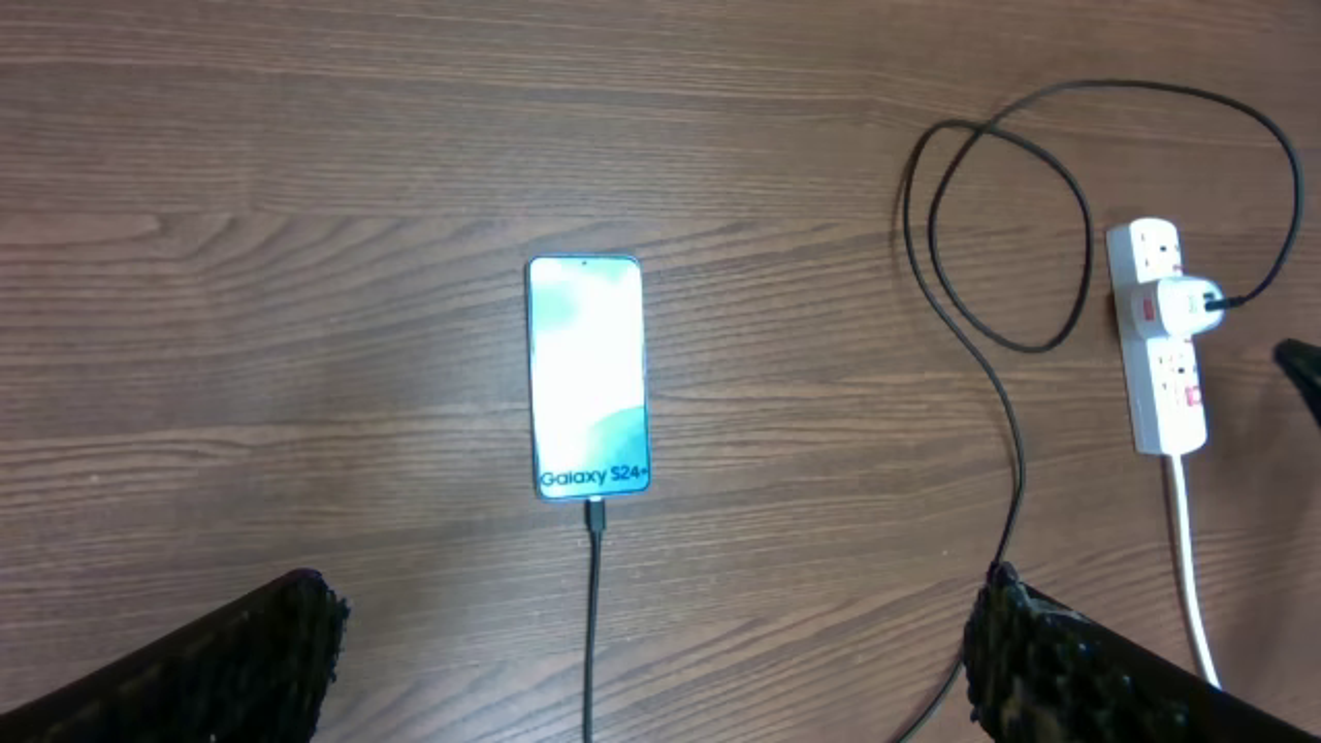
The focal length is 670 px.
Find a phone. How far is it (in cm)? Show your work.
Position in the image: (585, 287)
Edges: (582, 256), (593, 496)
Span in pixels = sqrt((593 - 582)**2 + (496 - 256)**2) = 240 px
Physical span ~ 15.8 cm
Depth = focal length * physical span / span in pixels = 670 * 15.8 / 240 = 44.1 cm
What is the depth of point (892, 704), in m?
0.50
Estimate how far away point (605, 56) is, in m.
0.47
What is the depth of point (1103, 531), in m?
0.58
